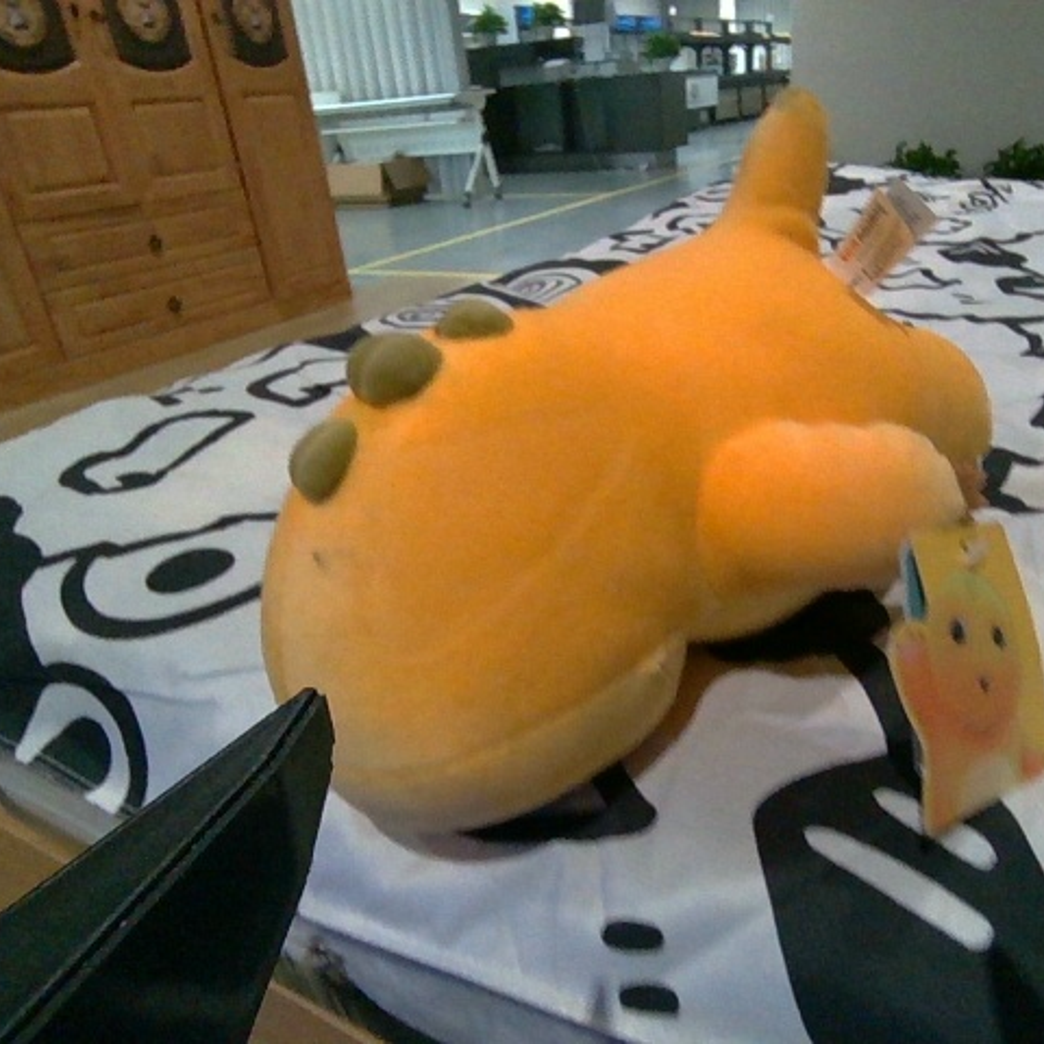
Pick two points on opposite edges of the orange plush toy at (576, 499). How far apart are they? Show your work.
Physical size ≈ 20.6 cm
Edge pixels: (271, 680), (887, 316)
Size in the image = √((887 − 271)² + (680 − 316)²) = 716 px
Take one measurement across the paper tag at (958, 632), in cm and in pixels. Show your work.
Physical size ≈ 7.0 cm
Edge pixels: (936, 529), (996, 801)
Size in the image = √((996 − 936)² + (801 − 529)²) = 279 px
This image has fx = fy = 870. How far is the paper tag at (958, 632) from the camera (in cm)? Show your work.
Depth = focal length × physical size ÷ size in the image = 870 × 7.0 ÷ 279 = 21.8 cm
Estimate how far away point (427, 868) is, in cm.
23.8
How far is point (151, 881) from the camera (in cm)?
6.9
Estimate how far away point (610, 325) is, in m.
0.237
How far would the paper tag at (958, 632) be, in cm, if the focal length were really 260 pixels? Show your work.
Depth = focal length × physical size ÷ size in the image = 260 × 7.0 ÷ 279 = 6.5 cm
